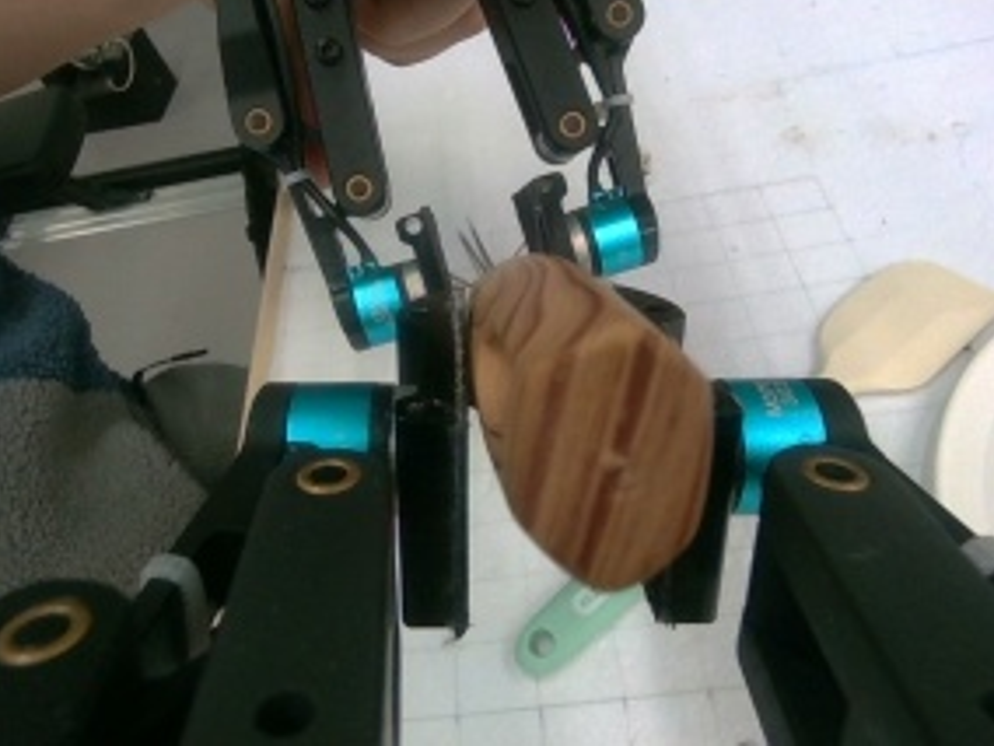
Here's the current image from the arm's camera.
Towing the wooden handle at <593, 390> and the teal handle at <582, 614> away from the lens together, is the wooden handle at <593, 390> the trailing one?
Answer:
Yes
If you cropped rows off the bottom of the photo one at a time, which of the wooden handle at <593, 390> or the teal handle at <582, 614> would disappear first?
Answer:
The teal handle
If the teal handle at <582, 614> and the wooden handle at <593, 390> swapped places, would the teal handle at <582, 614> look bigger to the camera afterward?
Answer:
Yes
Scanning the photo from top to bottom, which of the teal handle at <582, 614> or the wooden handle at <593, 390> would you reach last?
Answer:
The teal handle
